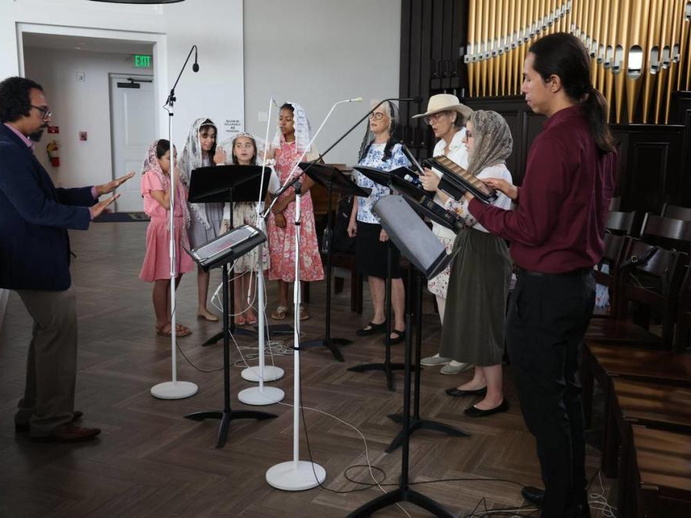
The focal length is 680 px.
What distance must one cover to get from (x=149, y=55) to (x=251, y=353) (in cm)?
765

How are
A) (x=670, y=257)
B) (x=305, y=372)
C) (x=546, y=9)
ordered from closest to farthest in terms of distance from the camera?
(x=670, y=257) → (x=305, y=372) → (x=546, y=9)

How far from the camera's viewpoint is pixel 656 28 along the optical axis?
5641 mm

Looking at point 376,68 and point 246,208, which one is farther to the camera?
point 376,68

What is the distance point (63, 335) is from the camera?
299 cm

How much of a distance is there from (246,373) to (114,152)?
890 cm

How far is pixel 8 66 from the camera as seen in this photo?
7879 millimetres

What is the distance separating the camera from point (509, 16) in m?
6.46

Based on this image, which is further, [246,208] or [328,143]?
[328,143]

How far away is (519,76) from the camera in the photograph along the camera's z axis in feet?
20.9

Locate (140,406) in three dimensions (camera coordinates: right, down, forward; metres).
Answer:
(-1.04, 0.75, 3.46)

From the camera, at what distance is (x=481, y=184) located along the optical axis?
218cm

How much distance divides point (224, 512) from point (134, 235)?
7.43m

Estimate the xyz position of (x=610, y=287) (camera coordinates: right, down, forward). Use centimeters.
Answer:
(139, 15, 355)

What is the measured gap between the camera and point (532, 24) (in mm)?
6312

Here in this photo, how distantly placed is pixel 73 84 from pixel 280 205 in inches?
318

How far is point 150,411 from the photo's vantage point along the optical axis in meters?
3.38

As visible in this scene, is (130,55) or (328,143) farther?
(130,55)

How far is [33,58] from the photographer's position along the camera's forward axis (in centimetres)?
1094

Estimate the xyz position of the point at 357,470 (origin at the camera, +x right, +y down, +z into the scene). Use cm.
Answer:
(5, 87, 279)

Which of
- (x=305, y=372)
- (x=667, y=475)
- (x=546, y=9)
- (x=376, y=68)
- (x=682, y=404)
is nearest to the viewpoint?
(x=667, y=475)

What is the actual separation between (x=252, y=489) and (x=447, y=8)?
5.88 metres

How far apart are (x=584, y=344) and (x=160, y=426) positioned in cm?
200
